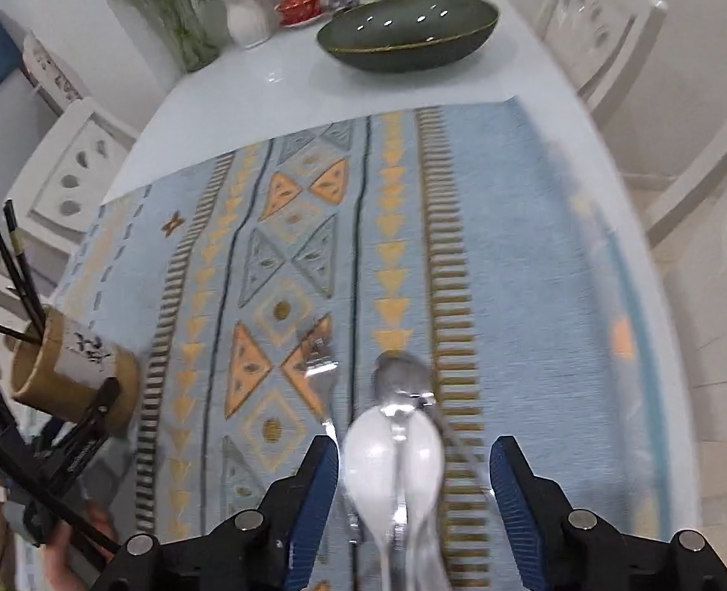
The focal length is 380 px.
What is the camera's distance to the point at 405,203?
33.7cm

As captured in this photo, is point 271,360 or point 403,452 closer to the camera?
point 403,452

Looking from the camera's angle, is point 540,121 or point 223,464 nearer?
point 223,464

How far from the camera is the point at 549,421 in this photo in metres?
0.216

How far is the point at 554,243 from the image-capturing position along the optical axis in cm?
27.6

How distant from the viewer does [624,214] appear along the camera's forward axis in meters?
0.286

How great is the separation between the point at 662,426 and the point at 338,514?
0.775 feet

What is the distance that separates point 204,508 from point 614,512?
0.301 metres

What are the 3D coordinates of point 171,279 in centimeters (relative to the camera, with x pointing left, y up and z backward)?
(21.0, 2.4, -38.1)

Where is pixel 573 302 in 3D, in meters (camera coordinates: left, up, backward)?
(-0.152, -0.002, -0.249)

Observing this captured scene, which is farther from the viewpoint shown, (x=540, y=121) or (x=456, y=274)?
(x=540, y=121)

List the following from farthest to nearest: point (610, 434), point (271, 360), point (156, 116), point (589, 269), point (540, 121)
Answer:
point (156, 116)
point (540, 121)
point (271, 360)
point (589, 269)
point (610, 434)

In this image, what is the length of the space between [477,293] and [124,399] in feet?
1.084

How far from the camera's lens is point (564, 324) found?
0.799 ft

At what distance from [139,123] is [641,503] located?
114.2 cm

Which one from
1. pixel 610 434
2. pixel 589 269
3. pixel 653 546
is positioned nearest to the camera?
pixel 653 546

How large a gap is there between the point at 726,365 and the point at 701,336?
4.6 cm

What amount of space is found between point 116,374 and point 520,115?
0.491 m

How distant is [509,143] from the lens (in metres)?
0.353

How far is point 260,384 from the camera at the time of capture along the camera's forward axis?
290 millimetres

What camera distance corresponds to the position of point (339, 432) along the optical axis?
253 mm

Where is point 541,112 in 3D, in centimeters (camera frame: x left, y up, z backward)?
(-19.7, 22.3, -37.8)

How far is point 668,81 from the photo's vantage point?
12.63 inches
